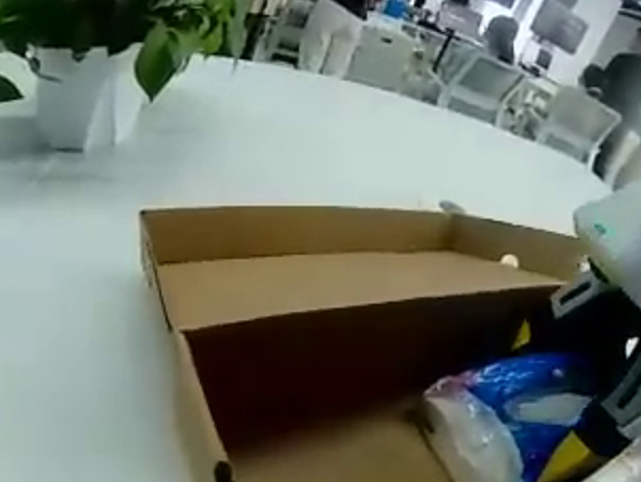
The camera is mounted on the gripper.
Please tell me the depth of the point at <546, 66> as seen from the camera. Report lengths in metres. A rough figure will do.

Roughly 3.12 m

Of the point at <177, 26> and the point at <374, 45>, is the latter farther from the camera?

Yes

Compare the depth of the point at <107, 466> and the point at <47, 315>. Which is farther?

The point at <47, 315>

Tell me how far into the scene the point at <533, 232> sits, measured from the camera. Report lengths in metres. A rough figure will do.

Roughly 0.36 m

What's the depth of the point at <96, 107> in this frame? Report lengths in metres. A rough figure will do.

Roughly 0.45 m

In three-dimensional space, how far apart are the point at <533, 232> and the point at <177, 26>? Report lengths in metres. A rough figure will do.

Roughly 0.41 m

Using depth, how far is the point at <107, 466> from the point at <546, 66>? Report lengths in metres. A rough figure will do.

Roughly 3.81 m

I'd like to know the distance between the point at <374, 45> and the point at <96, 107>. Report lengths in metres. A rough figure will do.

Roughly 2.60 m

